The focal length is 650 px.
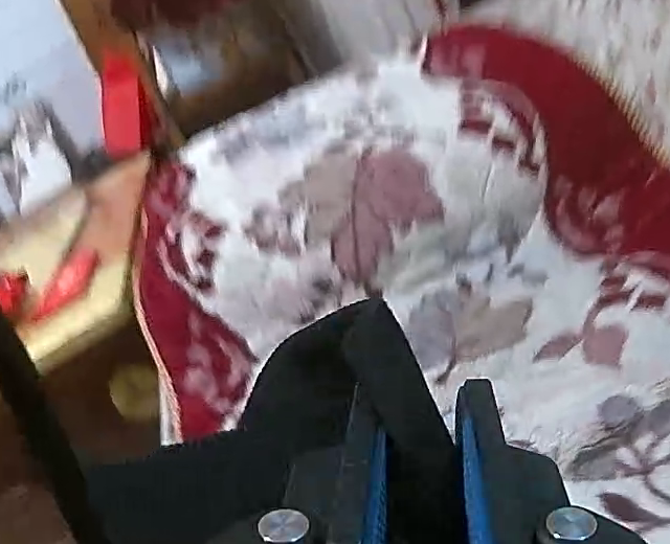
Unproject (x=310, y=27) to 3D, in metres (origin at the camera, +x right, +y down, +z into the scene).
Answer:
(-0.073, -0.624, 1.576)

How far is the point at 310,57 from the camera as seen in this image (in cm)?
160.5

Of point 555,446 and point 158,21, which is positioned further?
point 158,21

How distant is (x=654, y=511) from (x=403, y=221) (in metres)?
0.352

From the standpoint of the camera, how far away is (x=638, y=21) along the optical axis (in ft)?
1.848

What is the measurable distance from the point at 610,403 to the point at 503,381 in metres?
0.096

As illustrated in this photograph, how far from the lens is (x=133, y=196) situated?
4.053ft

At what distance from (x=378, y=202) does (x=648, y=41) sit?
0.311m

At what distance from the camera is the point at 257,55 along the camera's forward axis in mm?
1516

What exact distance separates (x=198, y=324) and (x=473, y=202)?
27.2 cm

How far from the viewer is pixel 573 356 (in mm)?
397

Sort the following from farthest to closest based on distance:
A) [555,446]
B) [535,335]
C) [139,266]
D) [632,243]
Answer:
[139,266] → [632,243] → [535,335] → [555,446]

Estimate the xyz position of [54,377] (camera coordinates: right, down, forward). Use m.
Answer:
(-0.373, 0.141, 0.794)

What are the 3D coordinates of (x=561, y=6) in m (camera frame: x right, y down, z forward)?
(0.281, -0.335, 0.729)

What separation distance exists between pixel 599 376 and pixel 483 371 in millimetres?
84

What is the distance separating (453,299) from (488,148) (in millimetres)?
150

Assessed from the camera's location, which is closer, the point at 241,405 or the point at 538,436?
the point at 538,436

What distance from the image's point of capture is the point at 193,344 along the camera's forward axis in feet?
1.909

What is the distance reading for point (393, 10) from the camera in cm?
144.5

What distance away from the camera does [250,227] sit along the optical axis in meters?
0.594

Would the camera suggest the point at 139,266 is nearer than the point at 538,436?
No

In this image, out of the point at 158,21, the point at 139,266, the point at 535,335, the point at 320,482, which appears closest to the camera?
the point at 320,482

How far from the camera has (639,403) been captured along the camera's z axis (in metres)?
0.310
